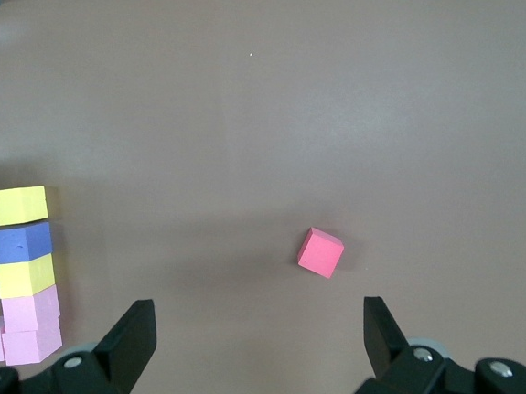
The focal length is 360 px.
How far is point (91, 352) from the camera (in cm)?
11.2
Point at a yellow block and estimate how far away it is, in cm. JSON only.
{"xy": [16, 206], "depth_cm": 61.2}
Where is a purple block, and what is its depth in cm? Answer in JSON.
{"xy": [26, 243], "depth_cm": 61.6}
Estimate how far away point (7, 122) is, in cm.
67.4
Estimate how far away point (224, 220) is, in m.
0.662
